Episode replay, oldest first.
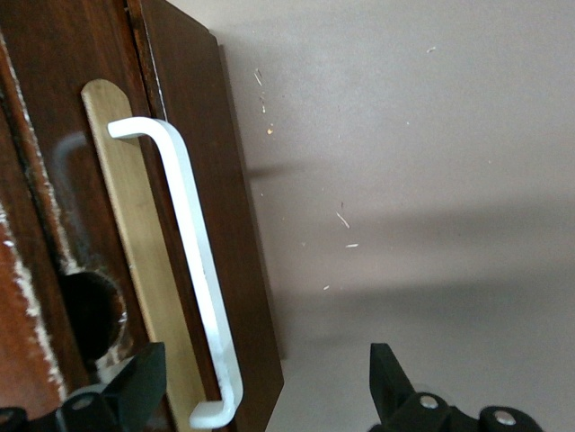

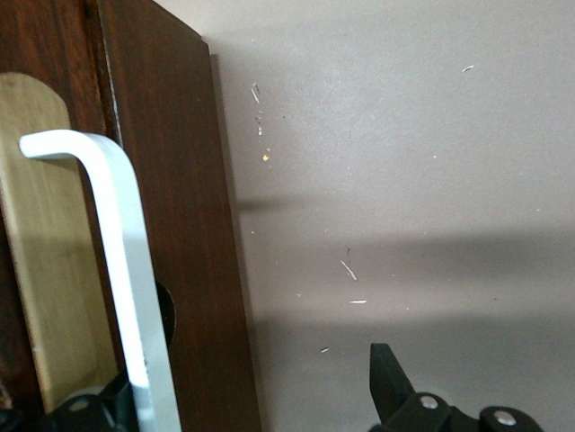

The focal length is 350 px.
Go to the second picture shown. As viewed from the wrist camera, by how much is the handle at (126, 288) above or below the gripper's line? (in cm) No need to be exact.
4 cm up.
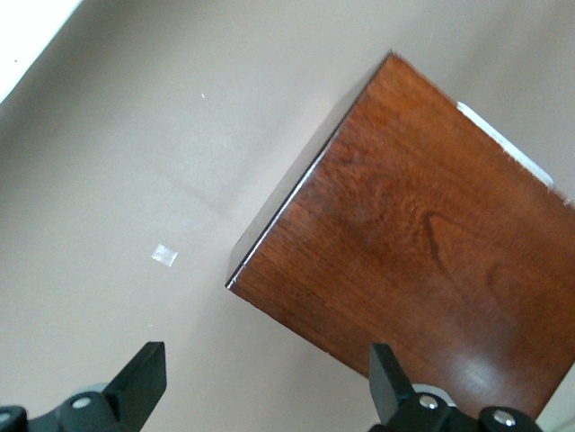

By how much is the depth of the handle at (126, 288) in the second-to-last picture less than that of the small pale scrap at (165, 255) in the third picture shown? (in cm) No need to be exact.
38 cm.
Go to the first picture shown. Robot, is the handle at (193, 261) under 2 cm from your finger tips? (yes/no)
No.
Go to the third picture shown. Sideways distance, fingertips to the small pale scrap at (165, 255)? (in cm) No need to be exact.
17 cm left.
